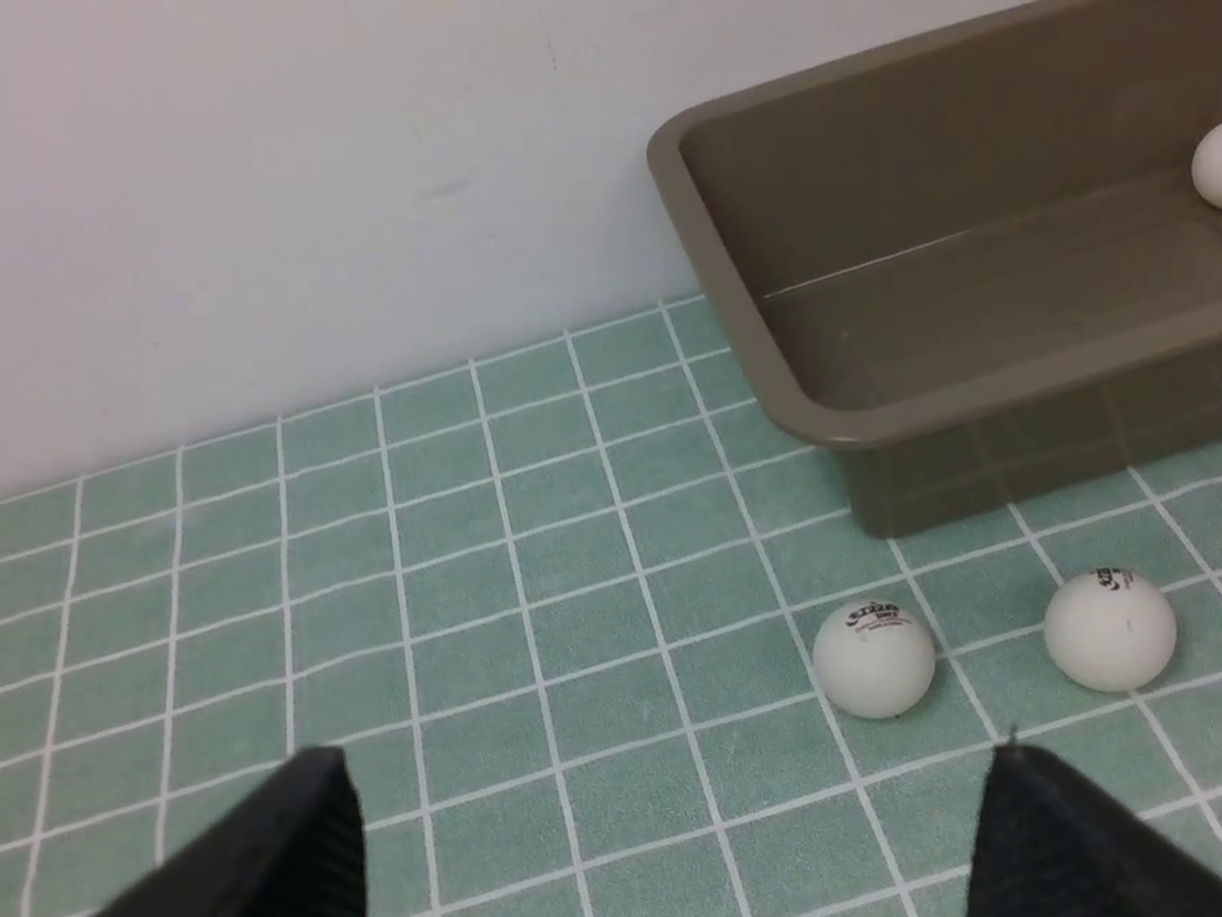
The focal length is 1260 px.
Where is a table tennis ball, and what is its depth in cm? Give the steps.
Position in the image: (1110, 618)
Opposite edges: (1064, 584), (1155, 675)
Size in pixels = √((1155 − 1064)² + (675 − 584)²) = 129 px
Physical size ≈ 3.9 cm
Distance from the camera = focal length × physical size / size in pixels = 1260 × 3.9 / 129 = 38.1 cm
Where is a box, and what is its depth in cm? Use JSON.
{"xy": [1009, 319], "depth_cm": 55.6}
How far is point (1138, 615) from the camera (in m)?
0.40
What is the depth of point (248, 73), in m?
0.50
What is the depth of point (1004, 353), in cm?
54.3
